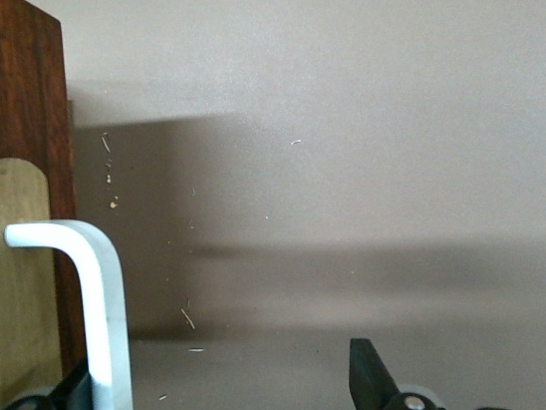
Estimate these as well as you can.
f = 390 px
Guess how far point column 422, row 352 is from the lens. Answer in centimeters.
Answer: About 26.5 cm
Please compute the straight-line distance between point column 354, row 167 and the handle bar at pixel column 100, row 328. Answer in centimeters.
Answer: About 19.0 cm
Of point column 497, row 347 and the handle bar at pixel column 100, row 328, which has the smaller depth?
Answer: The handle bar at pixel column 100, row 328
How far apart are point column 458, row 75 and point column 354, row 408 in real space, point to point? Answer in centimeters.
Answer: About 23.6 cm
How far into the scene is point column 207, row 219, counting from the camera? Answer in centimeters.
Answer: About 27.6 cm
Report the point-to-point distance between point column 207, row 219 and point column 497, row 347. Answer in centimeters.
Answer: About 21.3 cm
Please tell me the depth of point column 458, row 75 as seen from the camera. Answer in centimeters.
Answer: About 24.7 cm
